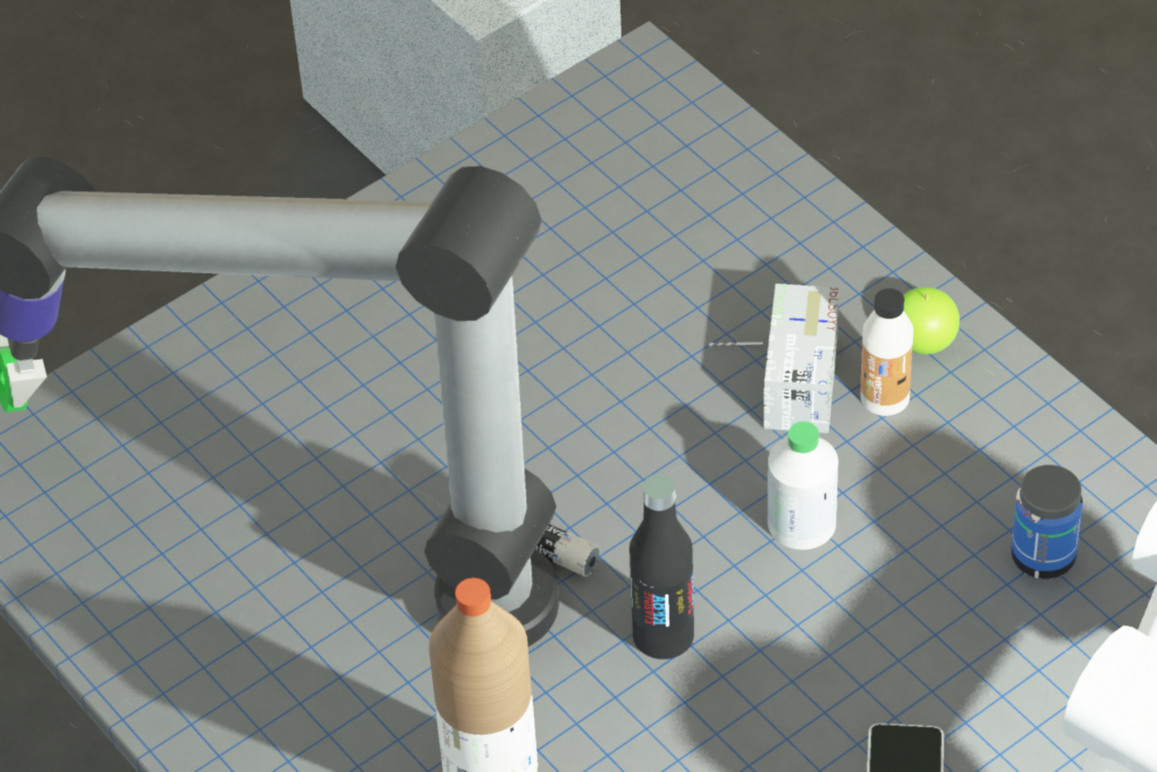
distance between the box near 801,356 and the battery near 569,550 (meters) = 0.3
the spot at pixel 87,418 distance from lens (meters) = 3.6
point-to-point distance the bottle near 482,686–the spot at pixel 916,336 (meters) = 0.7
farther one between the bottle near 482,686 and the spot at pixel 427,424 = spot at pixel 427,424
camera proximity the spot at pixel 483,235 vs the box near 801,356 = spot at pixel 483,235
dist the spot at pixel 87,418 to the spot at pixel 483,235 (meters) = 0.8
